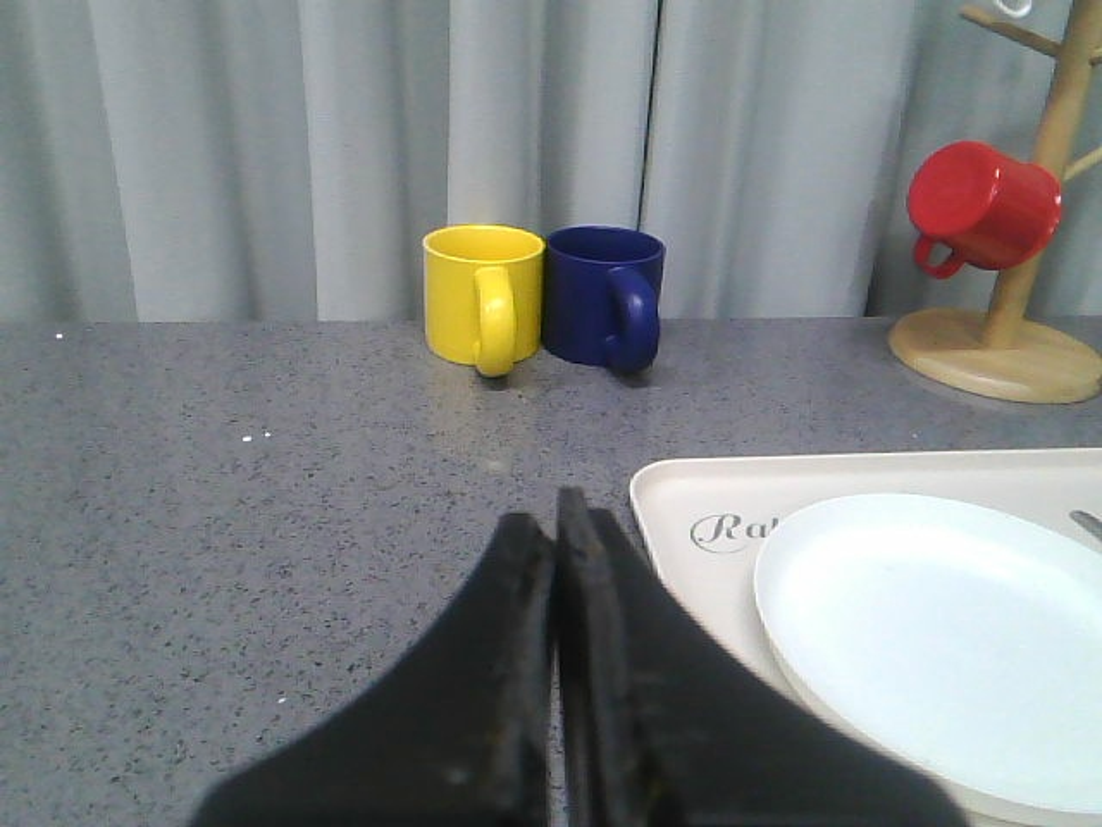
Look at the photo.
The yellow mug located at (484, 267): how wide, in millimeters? approximately 84 mm
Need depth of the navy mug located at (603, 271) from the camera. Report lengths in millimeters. approximately 579 mm
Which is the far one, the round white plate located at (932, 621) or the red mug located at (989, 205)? the red mug
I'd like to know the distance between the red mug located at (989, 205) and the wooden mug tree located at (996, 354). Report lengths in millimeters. approximately 149 mm
